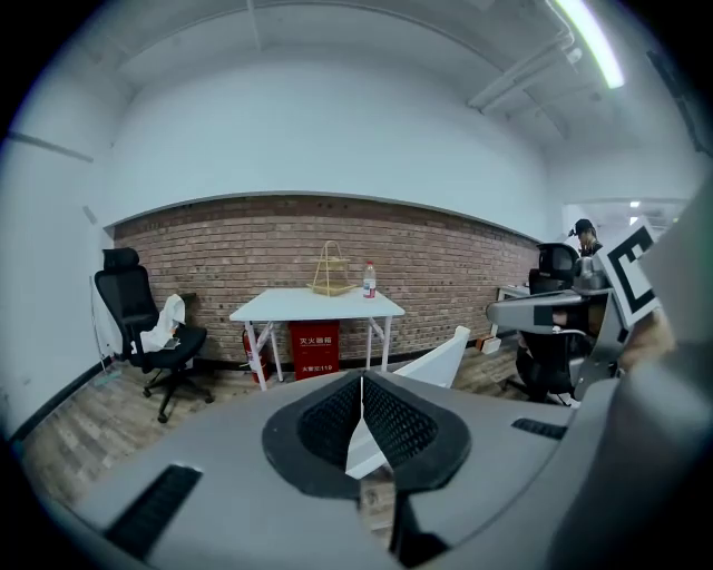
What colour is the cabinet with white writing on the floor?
red
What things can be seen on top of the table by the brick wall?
A gold tiered stand and a clear bottle with a red cap are on the table.
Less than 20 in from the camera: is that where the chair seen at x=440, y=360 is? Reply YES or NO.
YES.
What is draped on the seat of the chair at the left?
a white cloth or bag
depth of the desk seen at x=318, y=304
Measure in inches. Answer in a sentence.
Seen from the camera, the desk seen at x=318, y=304 lies at a depth of 33.5 in.
